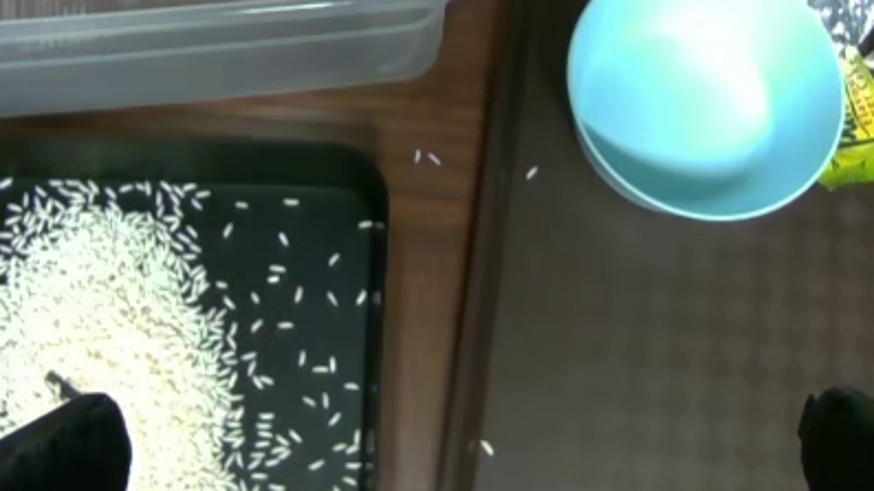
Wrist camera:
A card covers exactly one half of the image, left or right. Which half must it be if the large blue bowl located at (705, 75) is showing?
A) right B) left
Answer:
B
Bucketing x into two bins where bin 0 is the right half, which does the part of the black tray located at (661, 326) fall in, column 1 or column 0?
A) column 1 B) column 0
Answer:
B
